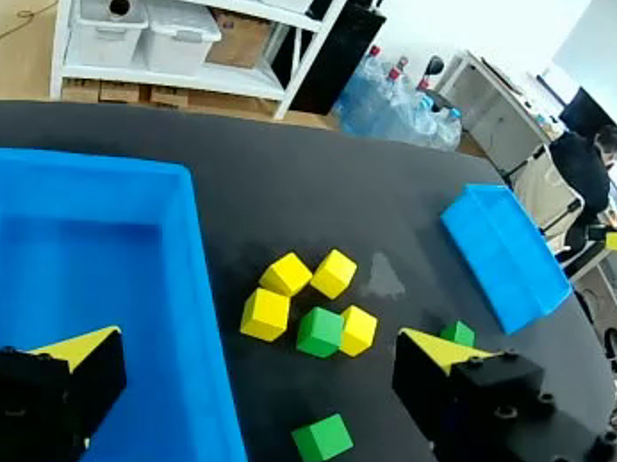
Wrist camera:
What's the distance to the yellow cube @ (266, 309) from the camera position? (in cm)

29.0 cm

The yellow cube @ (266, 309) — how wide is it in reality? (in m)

0.036 m

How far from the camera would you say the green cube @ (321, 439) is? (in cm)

22.7 cm

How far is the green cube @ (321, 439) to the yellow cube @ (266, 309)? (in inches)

4.4 in

